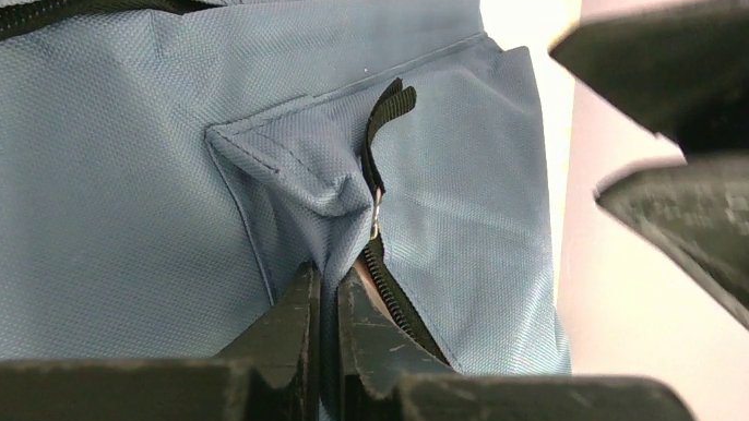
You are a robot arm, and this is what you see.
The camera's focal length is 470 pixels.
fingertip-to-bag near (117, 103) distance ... 78 mm.
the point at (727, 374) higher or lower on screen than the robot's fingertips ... Lower.
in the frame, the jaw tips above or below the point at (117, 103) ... Below.
